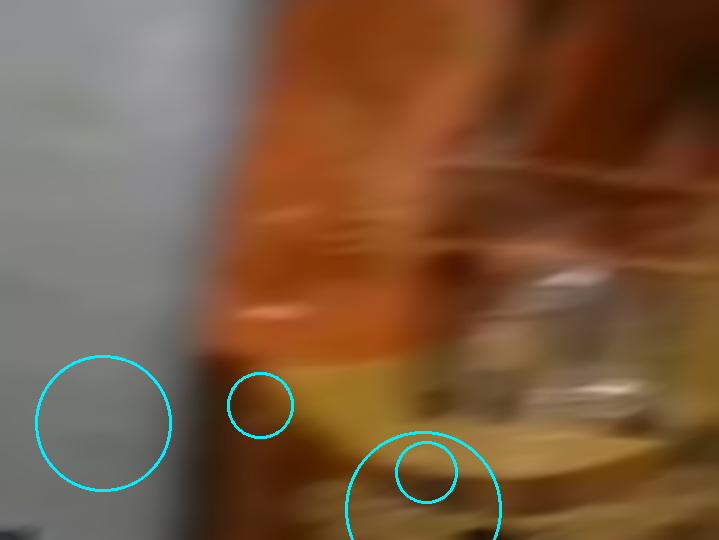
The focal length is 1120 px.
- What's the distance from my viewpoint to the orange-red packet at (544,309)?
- It's 5.2 inches away.
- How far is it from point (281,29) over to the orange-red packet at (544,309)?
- roughly 1.7 inches
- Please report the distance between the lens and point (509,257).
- It's 5.2 inches away.
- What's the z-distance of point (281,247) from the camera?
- It's about 5.1 inches away.
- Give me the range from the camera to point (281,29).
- 5.2 inches.
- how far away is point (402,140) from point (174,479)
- About 1.8 inches apart.
